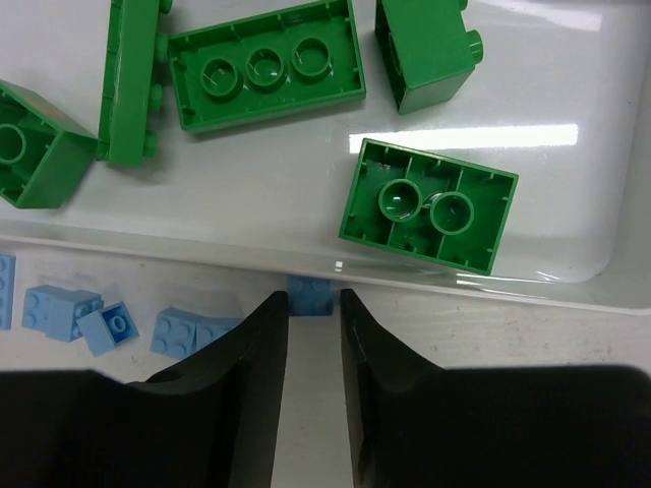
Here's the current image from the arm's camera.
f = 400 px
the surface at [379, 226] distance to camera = 5 in
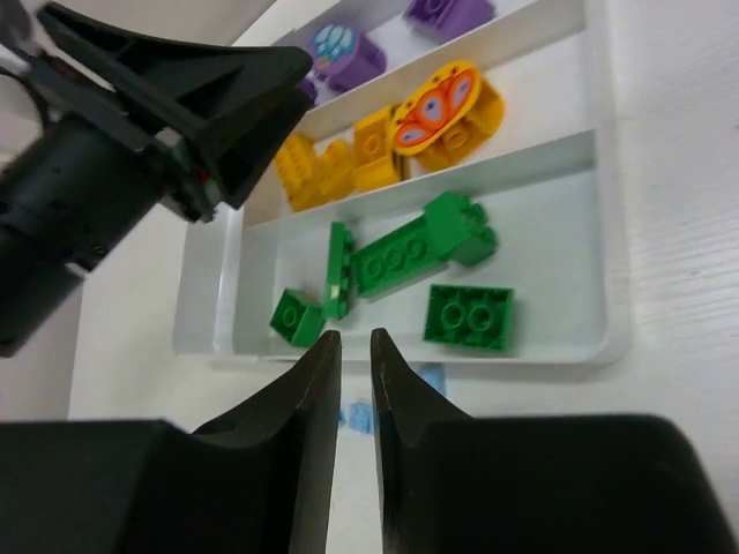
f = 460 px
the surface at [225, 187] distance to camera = 10 in
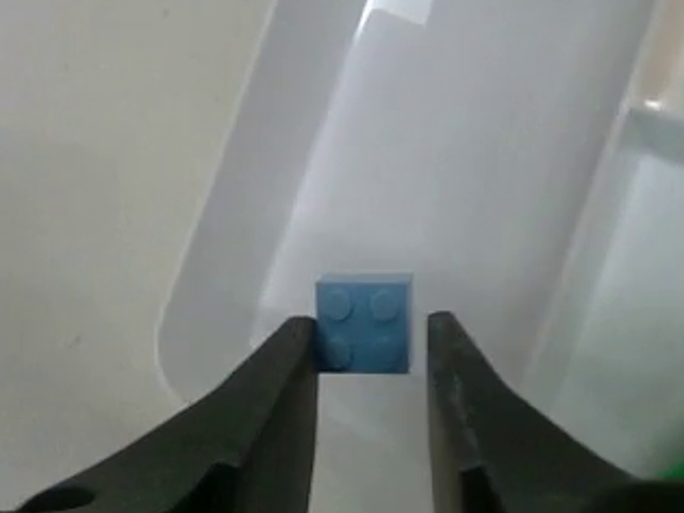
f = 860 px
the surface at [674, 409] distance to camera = 8 in
